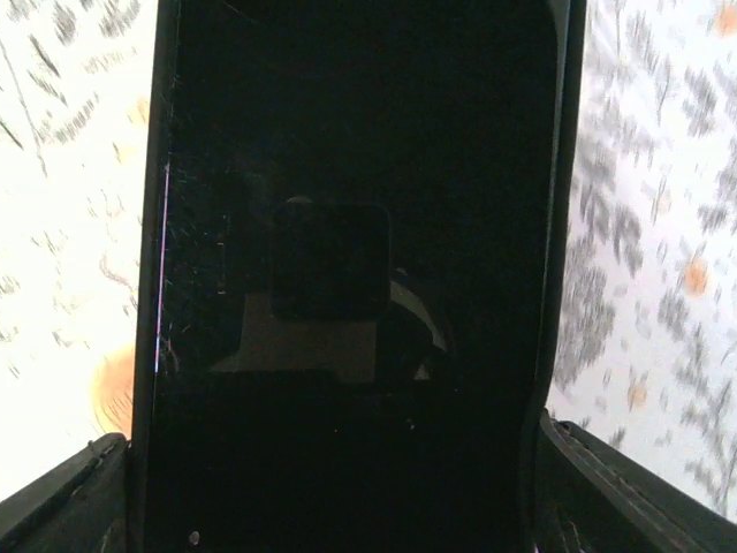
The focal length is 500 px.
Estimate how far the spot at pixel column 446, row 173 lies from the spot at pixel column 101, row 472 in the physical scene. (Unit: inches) I get 3.1 in.
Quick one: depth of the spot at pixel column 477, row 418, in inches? 3.7 in, roughly.
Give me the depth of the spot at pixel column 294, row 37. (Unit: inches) Maybe 3.4 in.
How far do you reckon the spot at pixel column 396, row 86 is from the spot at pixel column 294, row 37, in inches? My estimate is 0.8 in.
